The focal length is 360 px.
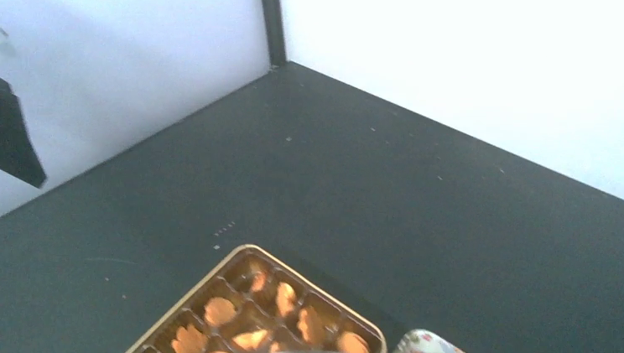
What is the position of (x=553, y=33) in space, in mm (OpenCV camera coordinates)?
(298, -177, 440)

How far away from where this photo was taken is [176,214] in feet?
1.655

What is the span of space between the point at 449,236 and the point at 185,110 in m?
0.561

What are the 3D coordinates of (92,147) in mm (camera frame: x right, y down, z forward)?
(-386, -50, 637)

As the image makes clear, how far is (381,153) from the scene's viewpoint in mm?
571

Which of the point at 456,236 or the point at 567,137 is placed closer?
the point at 456,236

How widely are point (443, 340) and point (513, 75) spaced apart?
371 millimetres

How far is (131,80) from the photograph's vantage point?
0.635 metres

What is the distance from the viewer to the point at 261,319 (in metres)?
0.350

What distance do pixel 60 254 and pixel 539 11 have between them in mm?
675

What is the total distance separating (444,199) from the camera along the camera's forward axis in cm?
49.6

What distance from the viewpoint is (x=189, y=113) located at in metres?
0.753

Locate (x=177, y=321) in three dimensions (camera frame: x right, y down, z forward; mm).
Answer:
(-128, 138, 346)

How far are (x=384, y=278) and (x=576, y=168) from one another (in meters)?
0.335

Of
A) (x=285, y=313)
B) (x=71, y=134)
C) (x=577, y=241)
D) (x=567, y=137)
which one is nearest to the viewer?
(x=285, y=313)

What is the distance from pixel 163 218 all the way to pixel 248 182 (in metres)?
0.128

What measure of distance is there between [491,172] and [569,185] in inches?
4.10

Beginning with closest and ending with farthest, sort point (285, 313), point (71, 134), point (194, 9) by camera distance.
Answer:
point (285, 313), point (71, 134), point (194, 9)

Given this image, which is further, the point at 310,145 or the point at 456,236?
the point at 310,145

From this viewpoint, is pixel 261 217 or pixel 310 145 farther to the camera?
pixel 310 145

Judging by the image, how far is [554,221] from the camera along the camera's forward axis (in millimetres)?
458

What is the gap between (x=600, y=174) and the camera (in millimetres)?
494

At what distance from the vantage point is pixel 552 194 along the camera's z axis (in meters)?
0.491
